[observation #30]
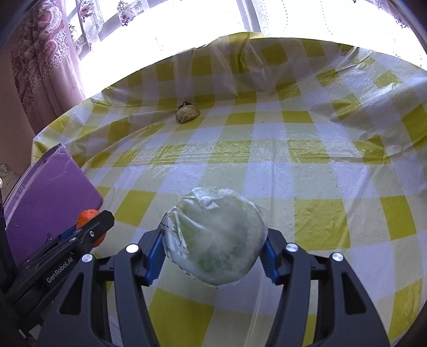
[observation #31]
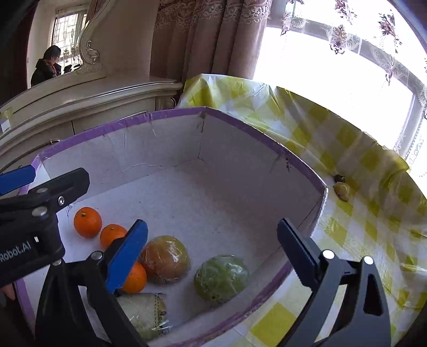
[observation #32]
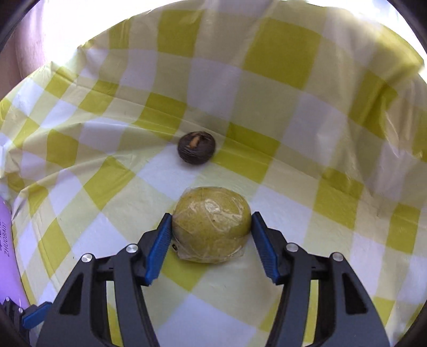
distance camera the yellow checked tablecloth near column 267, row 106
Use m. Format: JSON {"value_m": 0.14}
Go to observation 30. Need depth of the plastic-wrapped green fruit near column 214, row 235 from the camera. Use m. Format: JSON {"value_m": 0.09}
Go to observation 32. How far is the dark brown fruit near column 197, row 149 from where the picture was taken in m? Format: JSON {"value_m": 0.15}
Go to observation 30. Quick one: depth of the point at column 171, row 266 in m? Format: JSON {"value_m": 0.13}
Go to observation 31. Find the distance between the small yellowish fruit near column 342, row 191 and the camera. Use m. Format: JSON {"value_m": 0.33}
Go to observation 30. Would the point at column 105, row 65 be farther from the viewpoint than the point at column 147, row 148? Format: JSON {"value": true}
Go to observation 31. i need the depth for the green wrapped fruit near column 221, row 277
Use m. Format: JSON {"value_m": 0.14}
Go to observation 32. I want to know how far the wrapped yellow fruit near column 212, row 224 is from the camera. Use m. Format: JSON {"value_m": 0.10}
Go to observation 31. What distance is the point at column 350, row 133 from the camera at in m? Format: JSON {"value_m": 0.35}
